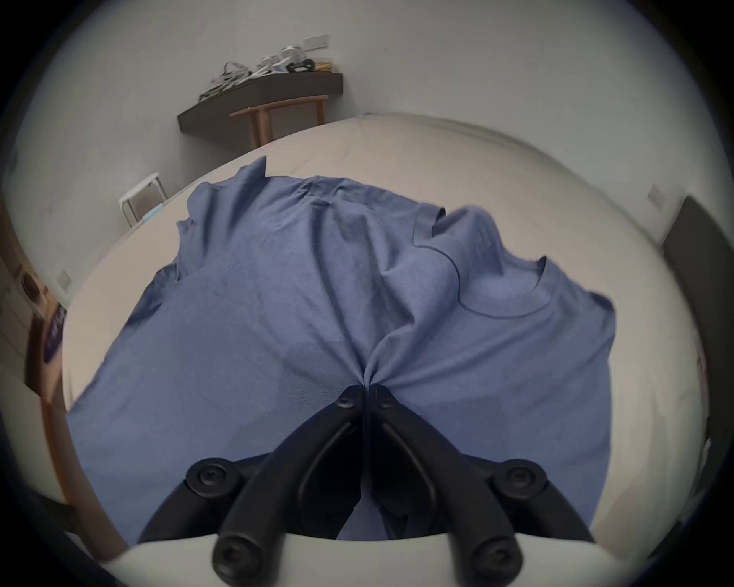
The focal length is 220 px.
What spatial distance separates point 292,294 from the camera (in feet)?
0.453

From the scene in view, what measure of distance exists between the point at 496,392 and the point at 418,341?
57 millimetres

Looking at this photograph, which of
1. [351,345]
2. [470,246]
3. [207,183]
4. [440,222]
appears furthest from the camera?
[207,183]

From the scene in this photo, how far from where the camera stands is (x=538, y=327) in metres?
0.122

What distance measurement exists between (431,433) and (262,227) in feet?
0.676

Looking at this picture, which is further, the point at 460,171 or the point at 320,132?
the point at 320,132

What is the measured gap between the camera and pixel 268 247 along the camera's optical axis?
6.58 inches

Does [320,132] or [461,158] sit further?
[320,132]

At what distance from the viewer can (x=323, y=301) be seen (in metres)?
0.132

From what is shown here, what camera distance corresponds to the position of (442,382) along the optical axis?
10.8cm

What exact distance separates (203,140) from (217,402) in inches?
72.00

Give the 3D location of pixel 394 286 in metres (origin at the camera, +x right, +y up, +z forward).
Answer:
(0.016, 0.005, 0.125)

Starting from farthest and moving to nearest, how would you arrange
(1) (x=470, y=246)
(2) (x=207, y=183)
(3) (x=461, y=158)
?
(3) (x=461, y=158)
(2) (x=207, y=183)
(1) (x=470, y=246)

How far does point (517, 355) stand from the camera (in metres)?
0.114

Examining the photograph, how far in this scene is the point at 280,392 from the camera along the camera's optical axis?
10.5cm

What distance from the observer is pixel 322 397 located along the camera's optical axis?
0.339 ft

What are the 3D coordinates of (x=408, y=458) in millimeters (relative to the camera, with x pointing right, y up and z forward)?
(14, -54, 57)

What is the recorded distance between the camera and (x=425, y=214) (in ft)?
0.612

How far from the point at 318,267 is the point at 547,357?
172 millimetres

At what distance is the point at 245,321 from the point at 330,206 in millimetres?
135

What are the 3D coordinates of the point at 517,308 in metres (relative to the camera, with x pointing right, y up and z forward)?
(0.108, -0.010, 0.132)

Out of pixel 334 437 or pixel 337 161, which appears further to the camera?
pixel 337 161

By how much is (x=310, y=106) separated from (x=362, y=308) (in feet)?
4.009
